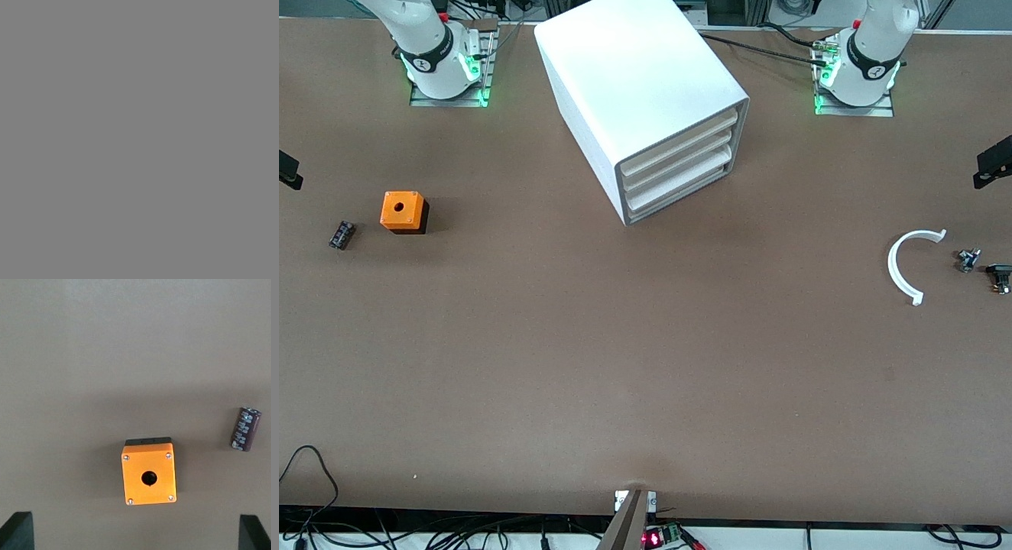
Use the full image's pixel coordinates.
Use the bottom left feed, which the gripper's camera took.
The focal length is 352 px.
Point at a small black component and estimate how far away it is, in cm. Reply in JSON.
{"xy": [246, 428], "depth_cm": 51.6}
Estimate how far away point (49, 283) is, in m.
0.49
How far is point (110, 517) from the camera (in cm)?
56.8
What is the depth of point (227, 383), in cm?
52.6
